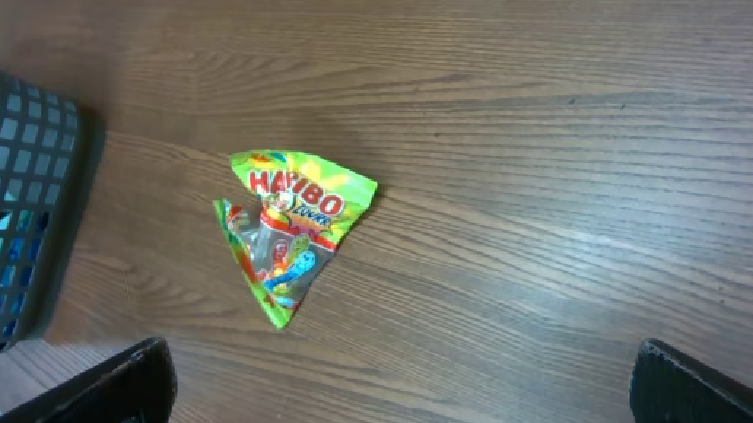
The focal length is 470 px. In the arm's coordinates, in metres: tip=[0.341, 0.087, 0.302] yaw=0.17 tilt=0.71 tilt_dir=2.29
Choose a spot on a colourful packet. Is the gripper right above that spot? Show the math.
Colourful packet: pixel (314, 194)
Spot straight below the gripper: (560, 291)
Gap right in the picture ≈ -0.205 m
Gap up in the picture ≈ 0.082 m
Picture right, in the arm's axes = (cos(yaw), sin(yaw)) = (cos(0.17), sin(0.17)) = (0.986, 0.169)
Picture up, in the arm's axes = (-sin(yaw), cos(yaw)) = (-0.169, 0.986)
Move = gap right × picture right + gap up × picture up = -0.205 × (0.986, 0.169) + 0.082 × (-0.169, 0.986) = (-0.216, 0.046) m
New position = tip + move = (0.341, 0.087) + (-0.216, 0.046) = (0.125, 0.133) m
Distance to move = √((-0.216)² + 0.046²) = 0.221 m
Lined up (within 0.02 m)? 0.221 ≥ 0.02, so no
